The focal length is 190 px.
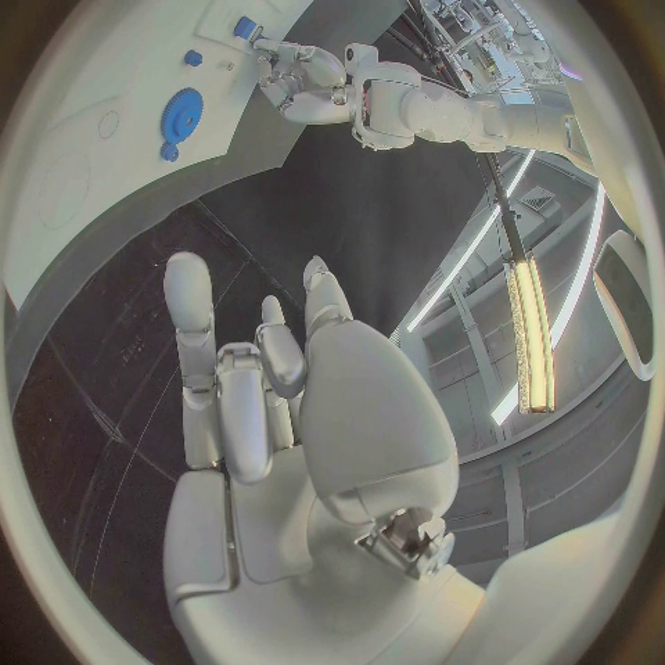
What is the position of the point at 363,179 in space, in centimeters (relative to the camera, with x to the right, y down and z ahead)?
(19.8, -63.6, 84.2)

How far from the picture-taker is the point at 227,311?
73.2cm

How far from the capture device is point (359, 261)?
3.518 feet

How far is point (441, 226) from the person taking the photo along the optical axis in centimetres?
105.3

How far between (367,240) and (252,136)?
0.82 metres

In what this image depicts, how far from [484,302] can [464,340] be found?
0.60 metres

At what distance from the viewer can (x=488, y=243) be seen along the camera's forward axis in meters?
2.31

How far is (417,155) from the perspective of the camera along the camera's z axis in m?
0.81

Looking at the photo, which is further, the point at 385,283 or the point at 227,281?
the point at 385,283

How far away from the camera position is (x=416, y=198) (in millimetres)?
941

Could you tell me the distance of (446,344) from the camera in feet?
8.45

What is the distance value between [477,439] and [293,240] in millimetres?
2685

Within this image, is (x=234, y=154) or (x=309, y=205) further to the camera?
(x=309, y=205)

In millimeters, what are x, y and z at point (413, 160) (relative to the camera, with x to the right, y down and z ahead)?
(500, -782, 823)

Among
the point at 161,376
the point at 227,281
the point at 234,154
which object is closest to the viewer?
the point at 234,154

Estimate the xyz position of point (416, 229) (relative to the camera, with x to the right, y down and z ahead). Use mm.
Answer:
(574, -519, 1036)

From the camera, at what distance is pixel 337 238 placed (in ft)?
3.21

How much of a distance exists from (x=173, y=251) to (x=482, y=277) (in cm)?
382.8

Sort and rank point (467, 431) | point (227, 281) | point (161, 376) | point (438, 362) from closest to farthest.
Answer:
point (161, 376) < point (227, 281) < point (467, 431) < point (438, 362)

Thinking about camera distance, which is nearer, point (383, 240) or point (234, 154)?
point (234, 154)

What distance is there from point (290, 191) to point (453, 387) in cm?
282.9

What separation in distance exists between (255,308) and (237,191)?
459 mm

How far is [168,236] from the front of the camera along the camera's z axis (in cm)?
56.9
